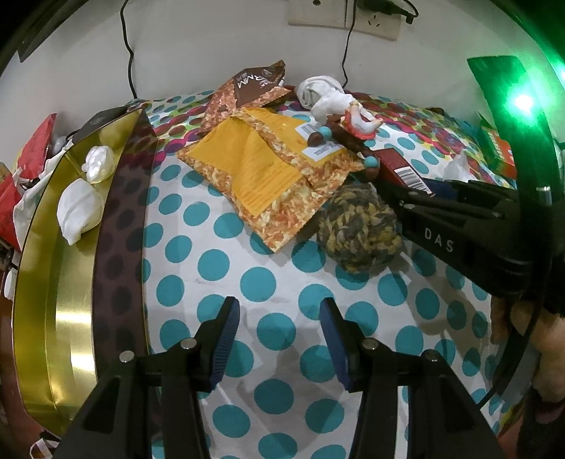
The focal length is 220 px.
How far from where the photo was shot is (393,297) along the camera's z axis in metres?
0.136

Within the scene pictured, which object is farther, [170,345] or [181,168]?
[181,168]

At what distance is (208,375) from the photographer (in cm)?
6.4

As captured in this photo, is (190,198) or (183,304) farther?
(190,198)

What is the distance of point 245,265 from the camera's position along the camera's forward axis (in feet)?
0.499

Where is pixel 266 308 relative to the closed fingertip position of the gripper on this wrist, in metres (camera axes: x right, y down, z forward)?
(-0.008, 0.008, 0.007)

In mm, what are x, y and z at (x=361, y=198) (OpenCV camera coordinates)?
(48, -26, 117)

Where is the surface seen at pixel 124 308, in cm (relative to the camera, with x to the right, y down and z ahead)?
(-10.3, 4.3, 11.3)

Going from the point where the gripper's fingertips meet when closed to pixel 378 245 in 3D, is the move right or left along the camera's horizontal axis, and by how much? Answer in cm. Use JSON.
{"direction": "right", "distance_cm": 5.5}

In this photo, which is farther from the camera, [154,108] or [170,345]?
[154,108]

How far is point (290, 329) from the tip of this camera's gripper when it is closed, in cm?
2.1

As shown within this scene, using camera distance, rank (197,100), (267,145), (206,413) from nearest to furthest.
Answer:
(206,413), (267,145), (197,100)

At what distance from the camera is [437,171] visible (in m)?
0.196

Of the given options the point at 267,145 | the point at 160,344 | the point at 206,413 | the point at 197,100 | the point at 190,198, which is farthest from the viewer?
the point at 197,100

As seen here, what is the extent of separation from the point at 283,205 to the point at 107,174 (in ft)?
0.712

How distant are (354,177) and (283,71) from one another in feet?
0.645

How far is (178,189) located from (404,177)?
0.668 ft

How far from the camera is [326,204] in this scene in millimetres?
138

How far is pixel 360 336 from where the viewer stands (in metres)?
0.081

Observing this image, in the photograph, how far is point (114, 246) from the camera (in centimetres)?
11.9

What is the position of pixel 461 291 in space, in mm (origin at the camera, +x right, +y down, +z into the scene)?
(156, 41, 132)

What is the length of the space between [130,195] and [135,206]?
1.2 cm

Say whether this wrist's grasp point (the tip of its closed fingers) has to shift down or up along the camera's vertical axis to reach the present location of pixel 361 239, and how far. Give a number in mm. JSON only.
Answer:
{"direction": "up", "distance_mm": 37}

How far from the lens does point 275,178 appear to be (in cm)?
14.5

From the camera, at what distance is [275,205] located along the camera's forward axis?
0.139m

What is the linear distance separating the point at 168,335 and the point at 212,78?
39.0cm

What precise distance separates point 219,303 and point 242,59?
0.363m
